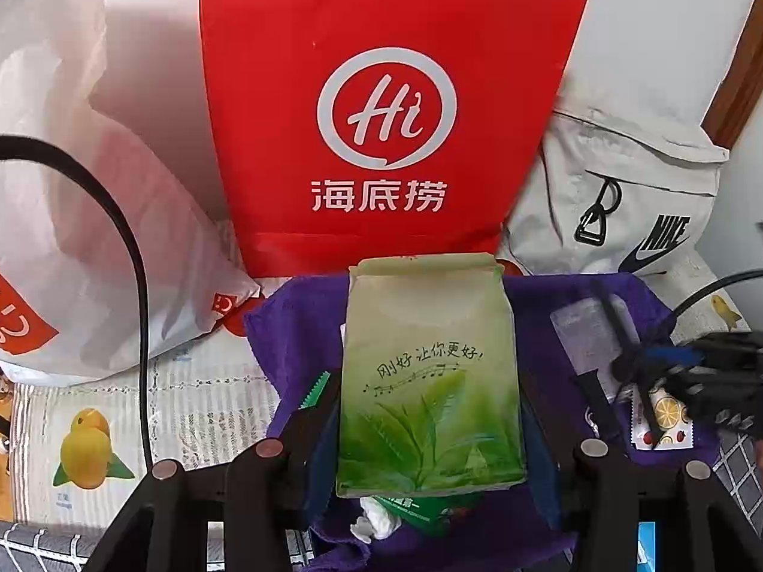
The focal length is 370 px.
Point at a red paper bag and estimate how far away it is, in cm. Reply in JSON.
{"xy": [389, 96], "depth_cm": 19.7}
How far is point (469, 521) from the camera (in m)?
0.20
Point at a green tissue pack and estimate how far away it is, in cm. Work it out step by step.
Location: (431, 377)
Edge pixels: (342, 381), (517, 372)
Size in pixels = sqrt((517 - 342)**2 + (381 - 372)**2) = 175 px
Real size ~ 5.1 cm
Depth = focal length * real size / size in pixels = 370 * 5.1 / 175 = 10.8 cm
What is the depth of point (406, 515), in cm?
18.0
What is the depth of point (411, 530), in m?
0.19
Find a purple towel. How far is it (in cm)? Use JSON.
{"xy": [305, 335], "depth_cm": 24.5}
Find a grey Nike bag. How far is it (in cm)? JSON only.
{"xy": [629, 203], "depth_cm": 30.7}
